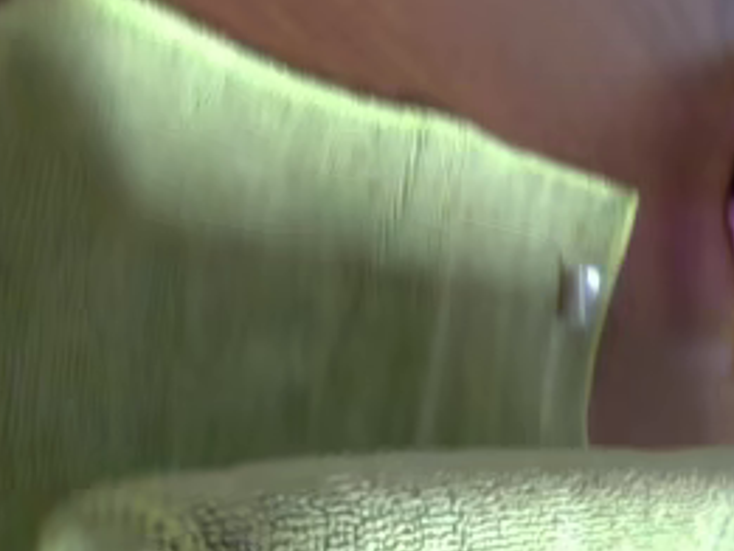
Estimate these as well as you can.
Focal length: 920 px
Input: Compare the spot at pixel <451, 243> with the spot at pixel <606, 338>: which one is closer to the camera?
Output: The spot at pixel <451, 243>.
Input: Tell me the distance between the camera and the spot at pixel <561, 35>.
Output: About 361 mm.
Input: In this picture, how far from the camera is the spot at pixel <209, 220>?
Output: About 207 mm.
Input: Find the distance between the spot at pixel <49, 175> and the camera.
Output: About 169 mm.
Input: From this vantage point, how far off is the spot at pixel <378, 260>?
Output: About 267 mm.
